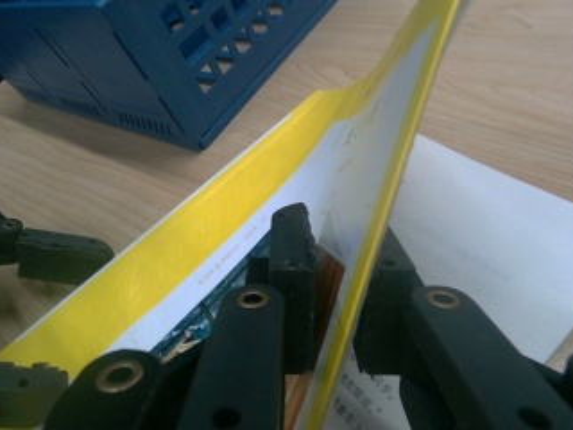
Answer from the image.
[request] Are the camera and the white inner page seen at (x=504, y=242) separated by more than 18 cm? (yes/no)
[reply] no
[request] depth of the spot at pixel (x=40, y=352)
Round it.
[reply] 16 cm
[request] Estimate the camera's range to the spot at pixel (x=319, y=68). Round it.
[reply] 24 cm
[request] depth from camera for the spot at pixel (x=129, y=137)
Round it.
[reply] 27 cm
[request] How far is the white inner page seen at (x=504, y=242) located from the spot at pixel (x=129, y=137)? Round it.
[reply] 23 cm
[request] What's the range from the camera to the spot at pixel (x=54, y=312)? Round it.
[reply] 17 cm
